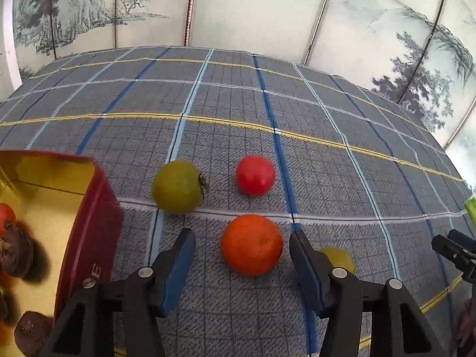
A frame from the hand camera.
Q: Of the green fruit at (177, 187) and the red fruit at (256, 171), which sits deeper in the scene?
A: red fruit
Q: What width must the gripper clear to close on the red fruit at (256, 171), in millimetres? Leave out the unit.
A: 30
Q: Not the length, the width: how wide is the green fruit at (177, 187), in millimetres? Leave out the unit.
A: 34
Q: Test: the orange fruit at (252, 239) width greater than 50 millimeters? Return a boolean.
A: false
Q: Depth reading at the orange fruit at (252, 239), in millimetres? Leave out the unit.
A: 97
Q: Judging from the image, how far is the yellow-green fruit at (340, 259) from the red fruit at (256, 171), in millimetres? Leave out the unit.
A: 84
